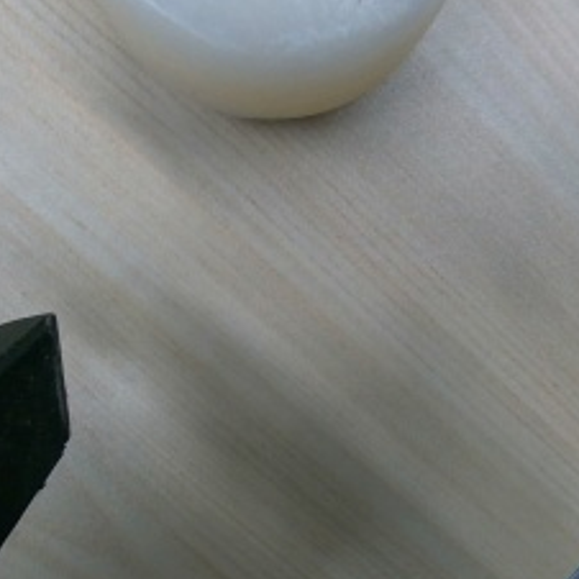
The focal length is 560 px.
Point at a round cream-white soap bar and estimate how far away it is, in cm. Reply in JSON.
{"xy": [272, 52], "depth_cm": 8.3}
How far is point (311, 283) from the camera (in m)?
0.13
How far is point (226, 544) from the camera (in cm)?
13.4
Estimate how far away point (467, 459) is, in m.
0.14
